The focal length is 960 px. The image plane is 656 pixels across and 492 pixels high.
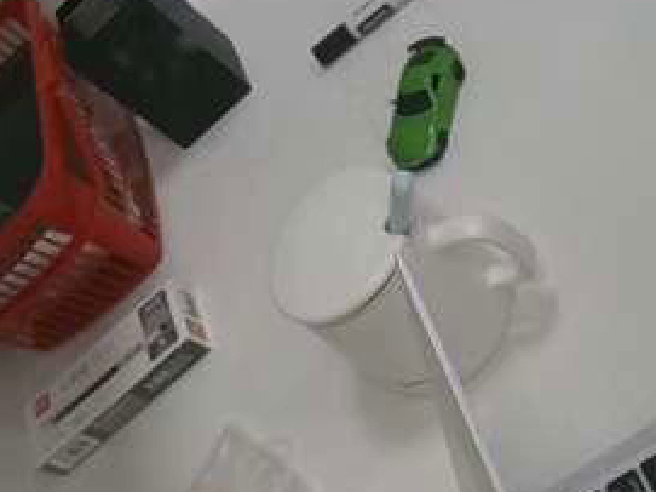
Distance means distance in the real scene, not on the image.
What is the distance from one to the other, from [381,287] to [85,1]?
0.353 m

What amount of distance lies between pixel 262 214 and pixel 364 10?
158 mm

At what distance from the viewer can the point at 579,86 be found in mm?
538

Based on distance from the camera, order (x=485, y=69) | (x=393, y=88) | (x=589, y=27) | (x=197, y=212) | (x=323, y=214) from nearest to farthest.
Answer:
1. (x=323, y=214)
2. (x=589, y=27)
3. (x=485, y=69)
4. (x=393, y=88)
5. (x=197, y=212)

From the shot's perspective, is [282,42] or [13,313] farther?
[282,42]

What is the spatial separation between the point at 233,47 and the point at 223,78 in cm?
6.5

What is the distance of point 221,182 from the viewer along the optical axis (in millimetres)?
711

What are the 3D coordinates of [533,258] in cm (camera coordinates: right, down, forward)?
(10.1, 0.6, 46.3)

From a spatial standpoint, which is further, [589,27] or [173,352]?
[173,352]

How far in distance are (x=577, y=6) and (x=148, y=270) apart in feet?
1.147

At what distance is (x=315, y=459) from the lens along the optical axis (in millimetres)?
533

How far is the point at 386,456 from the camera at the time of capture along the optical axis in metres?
0.502

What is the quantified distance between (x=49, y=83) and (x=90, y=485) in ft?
0.880

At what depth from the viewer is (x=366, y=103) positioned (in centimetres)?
65.1

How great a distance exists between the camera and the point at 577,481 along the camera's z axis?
16.37 inches

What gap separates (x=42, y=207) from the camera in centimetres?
63.2

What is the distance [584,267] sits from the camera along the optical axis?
18.83 inches

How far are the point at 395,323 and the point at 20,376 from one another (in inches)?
15.84

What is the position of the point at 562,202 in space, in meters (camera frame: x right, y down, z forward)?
(0.126, -0.024, 0.506)

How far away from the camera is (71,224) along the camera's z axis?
2.129 ft

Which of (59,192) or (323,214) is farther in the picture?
(59,192)

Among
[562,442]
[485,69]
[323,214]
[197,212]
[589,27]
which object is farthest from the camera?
[197,212]

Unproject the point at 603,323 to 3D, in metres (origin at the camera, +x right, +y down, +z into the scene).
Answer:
(0.136, 0.038, 0.455)
